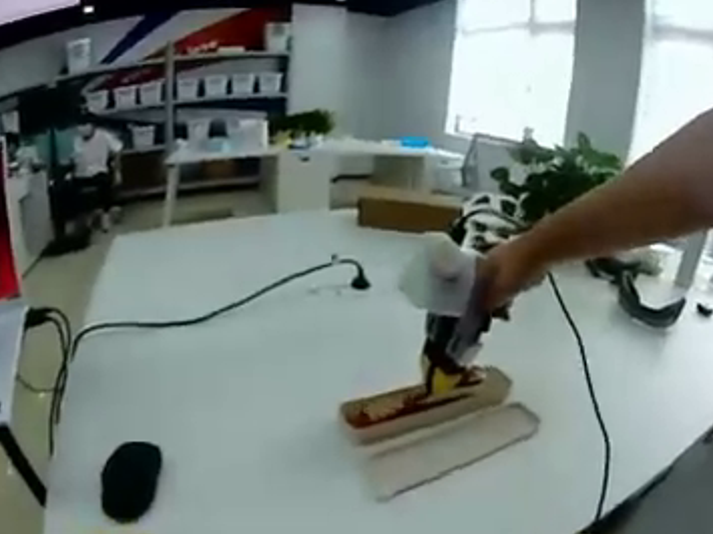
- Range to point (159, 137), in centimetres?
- About 519 cm
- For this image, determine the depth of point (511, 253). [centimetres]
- About 41 cm
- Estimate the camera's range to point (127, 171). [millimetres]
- About 5137 mm
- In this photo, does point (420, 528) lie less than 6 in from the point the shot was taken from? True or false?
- False
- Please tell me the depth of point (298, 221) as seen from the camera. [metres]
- About 1.25 m
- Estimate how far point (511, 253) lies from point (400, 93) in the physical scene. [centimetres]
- About 572 cm
